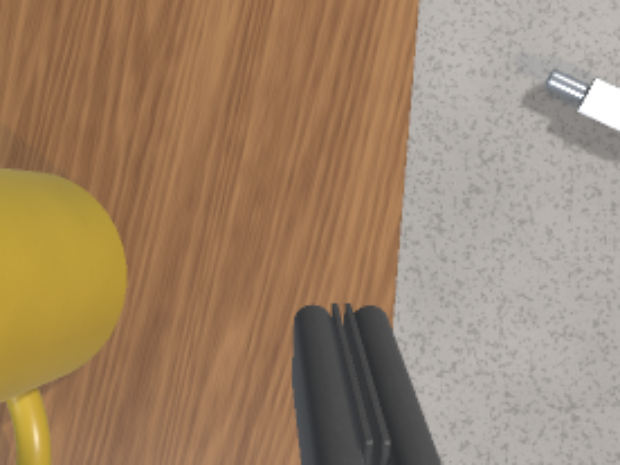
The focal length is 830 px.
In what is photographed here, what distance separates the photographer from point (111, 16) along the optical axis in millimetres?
259

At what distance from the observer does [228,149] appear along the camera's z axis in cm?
25.4

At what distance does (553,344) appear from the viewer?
0.791 feet

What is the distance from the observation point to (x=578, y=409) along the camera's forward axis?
241mm

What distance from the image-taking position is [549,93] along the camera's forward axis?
23.9 cm

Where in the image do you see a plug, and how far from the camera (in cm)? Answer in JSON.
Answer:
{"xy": [616, 108], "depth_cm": 22.7}

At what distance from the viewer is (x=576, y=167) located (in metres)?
0.24

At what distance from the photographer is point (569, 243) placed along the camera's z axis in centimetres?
24.0
